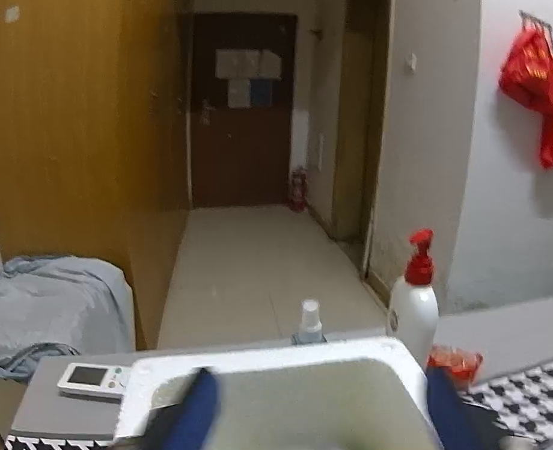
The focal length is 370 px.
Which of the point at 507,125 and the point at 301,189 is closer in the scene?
the point at 507,125

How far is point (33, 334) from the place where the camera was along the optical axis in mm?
857

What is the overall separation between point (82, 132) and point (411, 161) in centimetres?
145.9

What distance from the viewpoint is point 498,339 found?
469 mm

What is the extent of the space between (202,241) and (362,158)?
142.9 cm

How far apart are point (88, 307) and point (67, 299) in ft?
0.26

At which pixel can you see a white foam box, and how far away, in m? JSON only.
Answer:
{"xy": [318, 367], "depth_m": 0.209}

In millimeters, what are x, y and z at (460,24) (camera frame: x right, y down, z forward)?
(715, -855, 1228)

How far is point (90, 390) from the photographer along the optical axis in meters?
0.36

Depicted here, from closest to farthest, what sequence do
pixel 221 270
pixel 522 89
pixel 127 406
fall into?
pixel 127 406 < pixel 522 89 < pixel 221 270

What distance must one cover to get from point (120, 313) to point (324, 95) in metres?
2.59

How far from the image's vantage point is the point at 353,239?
2.96 m

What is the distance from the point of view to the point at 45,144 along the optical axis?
112.6 centimetres

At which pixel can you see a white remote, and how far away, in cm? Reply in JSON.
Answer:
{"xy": [95, 379], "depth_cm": 38.0}

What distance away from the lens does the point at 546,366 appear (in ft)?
1.30

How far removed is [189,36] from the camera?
316.8 centimetres

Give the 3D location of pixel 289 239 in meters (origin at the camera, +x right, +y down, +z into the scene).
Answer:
(0.105, 0.120, 3.026)

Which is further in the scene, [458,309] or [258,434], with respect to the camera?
[458,309]

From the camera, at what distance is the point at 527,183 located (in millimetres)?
1327
